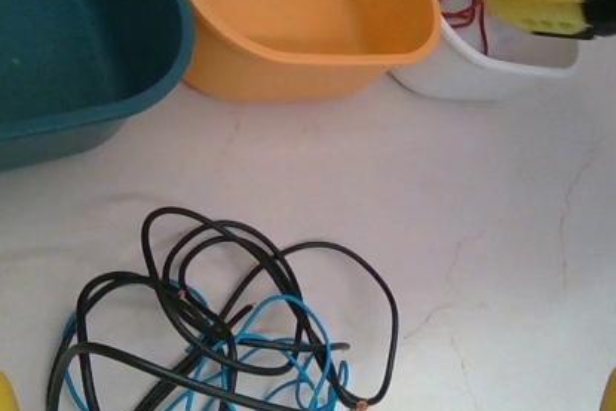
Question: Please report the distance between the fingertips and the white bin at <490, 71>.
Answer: About 0.316 m straight-line.

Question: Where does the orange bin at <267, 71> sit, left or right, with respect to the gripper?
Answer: Pretty sure it's left.

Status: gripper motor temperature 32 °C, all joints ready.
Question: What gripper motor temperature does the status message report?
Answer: 32 °C

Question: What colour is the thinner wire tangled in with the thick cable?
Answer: Blue

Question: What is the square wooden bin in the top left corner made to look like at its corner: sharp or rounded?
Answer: Rounded, but it looks plastic, not wooden.

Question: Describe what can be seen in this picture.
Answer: A tangle of wires lies on a pale surface with a few faint cracks, in front of a row of three plastic bins.

